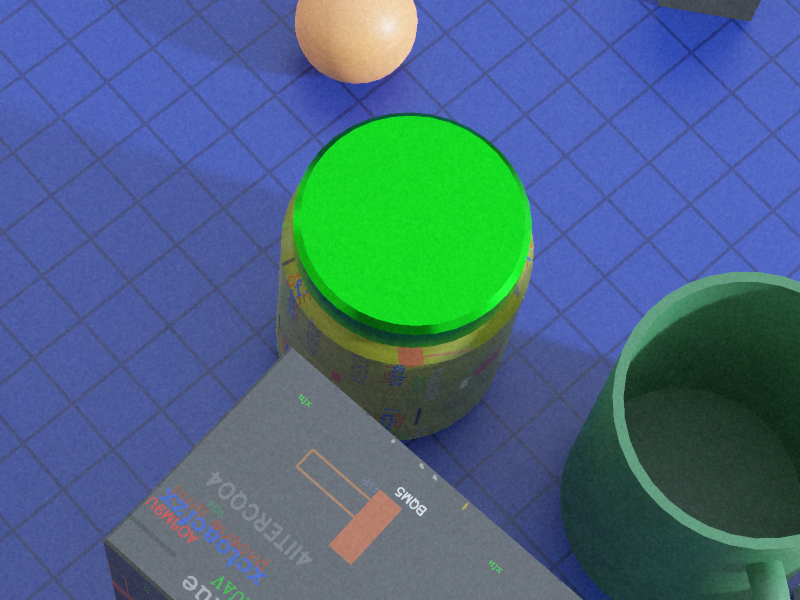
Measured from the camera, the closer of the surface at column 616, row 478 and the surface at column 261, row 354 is the surface at column 616, row 478.
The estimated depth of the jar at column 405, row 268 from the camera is 0.613m.
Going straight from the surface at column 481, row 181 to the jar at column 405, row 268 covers 0.034m.
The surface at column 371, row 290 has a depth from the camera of 0.610m.
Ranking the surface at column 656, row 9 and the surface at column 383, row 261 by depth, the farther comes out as the surface at column 656, row 9.
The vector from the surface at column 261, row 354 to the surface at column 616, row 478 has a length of 0.143m.
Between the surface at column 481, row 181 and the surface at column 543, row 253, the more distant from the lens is the surface at column 543, row 253.
